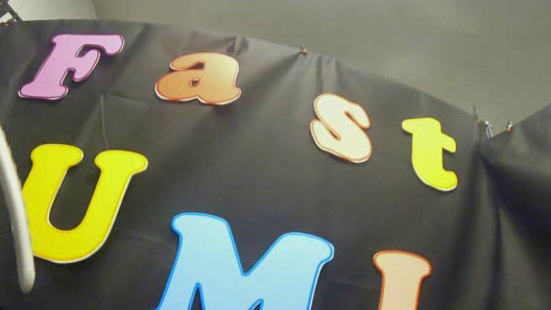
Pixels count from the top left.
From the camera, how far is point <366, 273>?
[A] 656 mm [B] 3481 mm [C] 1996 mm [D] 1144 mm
[A] 656 mm
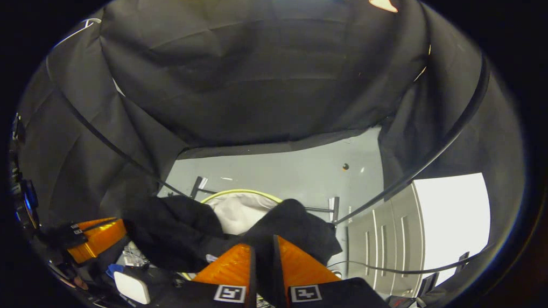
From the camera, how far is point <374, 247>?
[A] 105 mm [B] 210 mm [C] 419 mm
[C] 419 mm
